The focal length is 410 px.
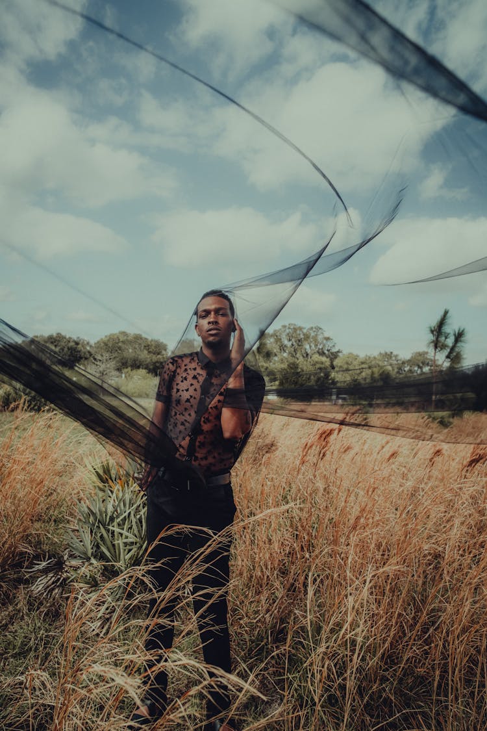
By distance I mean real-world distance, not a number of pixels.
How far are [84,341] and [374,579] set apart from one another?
1.65m

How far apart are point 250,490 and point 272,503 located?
0.82m

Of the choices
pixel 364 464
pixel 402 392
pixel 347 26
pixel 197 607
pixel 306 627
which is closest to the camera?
pixel 347 26

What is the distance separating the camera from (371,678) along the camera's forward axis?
1.91 metres

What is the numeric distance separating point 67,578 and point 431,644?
2.31m

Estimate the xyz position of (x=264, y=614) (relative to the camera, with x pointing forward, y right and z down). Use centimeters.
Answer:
(237, 12, 145)

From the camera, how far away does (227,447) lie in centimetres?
166

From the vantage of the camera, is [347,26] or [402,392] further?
[402,392]

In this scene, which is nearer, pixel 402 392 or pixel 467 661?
pixel 402 392

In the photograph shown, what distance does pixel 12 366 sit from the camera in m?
1.24

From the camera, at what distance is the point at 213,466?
1.65 meters

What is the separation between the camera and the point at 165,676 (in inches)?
66.6

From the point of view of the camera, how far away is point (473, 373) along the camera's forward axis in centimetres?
114

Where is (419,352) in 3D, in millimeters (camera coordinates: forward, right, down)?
(1218, 527, -39)

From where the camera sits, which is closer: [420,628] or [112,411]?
[112,411]

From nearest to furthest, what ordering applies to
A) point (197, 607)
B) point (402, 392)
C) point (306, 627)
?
point (402, 392) → point (197, 607) → point (306, 627)

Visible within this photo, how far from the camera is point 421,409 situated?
127cm

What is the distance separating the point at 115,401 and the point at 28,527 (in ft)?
8.93

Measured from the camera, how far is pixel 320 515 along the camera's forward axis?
285 cm

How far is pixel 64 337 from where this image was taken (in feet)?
4.13

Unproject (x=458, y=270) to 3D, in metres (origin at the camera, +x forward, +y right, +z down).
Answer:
(1.21, 0.64, -0.28)

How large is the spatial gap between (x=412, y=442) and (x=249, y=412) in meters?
3.56

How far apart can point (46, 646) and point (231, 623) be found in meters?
1.08
